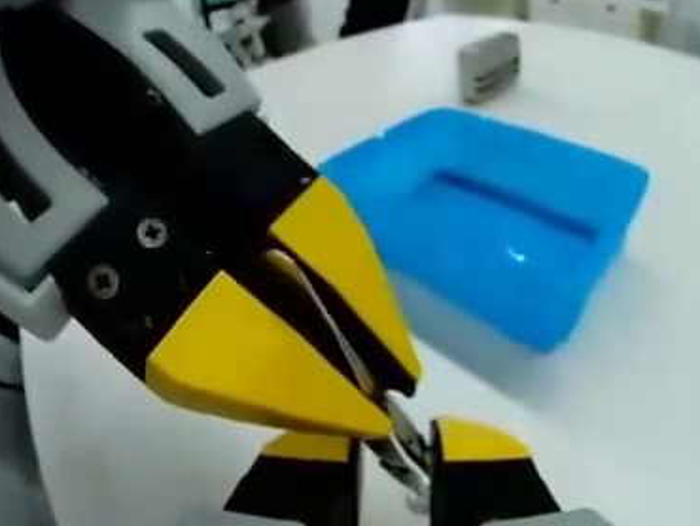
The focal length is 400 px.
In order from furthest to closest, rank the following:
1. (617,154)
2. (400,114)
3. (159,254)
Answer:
(400,114) > (617,154) > (159,254)

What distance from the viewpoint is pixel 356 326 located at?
81mm

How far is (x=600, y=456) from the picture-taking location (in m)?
0.13

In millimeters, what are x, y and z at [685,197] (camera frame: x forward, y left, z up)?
(235, -268, 45)

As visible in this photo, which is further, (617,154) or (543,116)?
(543,116)

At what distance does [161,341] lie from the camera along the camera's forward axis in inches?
2.30

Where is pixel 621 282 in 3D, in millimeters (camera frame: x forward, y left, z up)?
(195, -157, -16)

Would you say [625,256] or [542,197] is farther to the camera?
[542,197]

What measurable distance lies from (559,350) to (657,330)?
6.1cm

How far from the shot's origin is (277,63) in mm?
763

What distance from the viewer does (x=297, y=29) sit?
2.14m

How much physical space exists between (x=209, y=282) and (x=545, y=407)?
15.5 cm

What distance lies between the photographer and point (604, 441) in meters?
0.13

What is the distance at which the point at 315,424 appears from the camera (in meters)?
0.07

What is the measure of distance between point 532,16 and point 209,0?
1.94 metres

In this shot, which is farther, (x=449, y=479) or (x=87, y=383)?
(x=87, y=383)

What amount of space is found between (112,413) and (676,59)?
1002 millimetres

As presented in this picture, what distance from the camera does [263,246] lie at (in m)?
0.07

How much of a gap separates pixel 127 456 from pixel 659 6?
2866 millimetres

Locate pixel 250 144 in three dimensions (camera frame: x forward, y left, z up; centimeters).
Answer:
(8.1, 2.2, 2.5)

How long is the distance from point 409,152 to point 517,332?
6.24 inches

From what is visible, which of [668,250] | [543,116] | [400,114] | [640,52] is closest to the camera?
[668,250]

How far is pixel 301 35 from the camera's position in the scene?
217.6 centimetres
